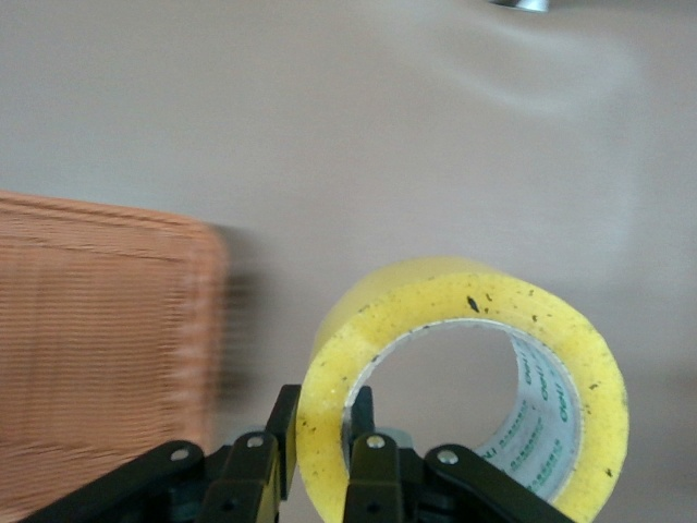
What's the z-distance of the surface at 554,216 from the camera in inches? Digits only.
16.8

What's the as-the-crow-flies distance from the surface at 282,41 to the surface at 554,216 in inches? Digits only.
12.4

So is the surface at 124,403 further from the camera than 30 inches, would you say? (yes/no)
no

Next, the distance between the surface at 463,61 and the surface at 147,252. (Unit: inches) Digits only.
13.6

